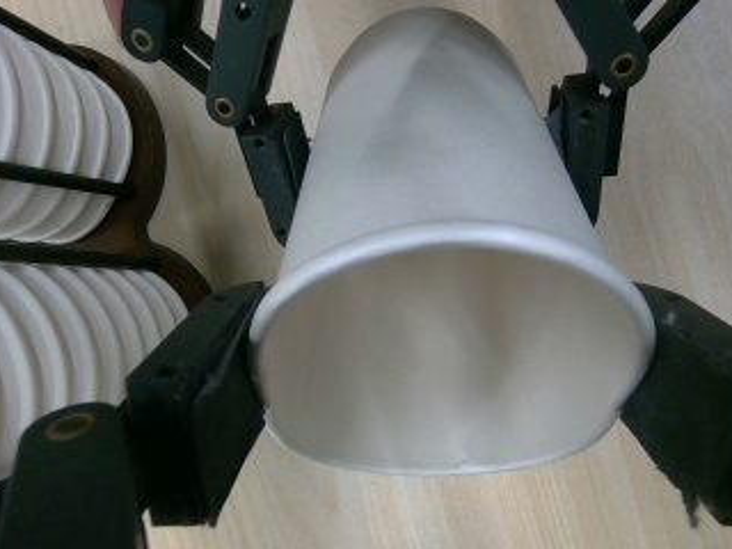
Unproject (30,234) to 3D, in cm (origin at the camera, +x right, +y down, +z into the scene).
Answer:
(-14.2, -1.7, 22.0)

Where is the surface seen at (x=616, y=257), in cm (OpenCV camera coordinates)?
(10.4, -0.7, 20.0)

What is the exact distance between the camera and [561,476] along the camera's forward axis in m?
0.21

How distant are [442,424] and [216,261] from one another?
0.581 feet

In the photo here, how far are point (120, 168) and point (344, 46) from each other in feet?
0.39

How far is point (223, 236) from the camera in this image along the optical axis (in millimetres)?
245

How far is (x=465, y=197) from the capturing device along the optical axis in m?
0.06

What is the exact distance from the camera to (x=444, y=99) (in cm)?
8.2

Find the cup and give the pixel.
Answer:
(451, 300)

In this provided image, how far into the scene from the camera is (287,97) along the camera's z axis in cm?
23.4

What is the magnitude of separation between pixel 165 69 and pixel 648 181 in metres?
0.23

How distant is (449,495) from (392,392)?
14.5 cm

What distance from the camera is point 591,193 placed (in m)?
0.12

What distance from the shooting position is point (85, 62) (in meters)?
0.24

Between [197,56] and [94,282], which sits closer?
[197,56]

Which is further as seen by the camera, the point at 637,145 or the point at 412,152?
the point at 637,145

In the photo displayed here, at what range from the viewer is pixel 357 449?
9.4 centimetres

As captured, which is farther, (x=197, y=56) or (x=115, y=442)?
(x=197, y=56)
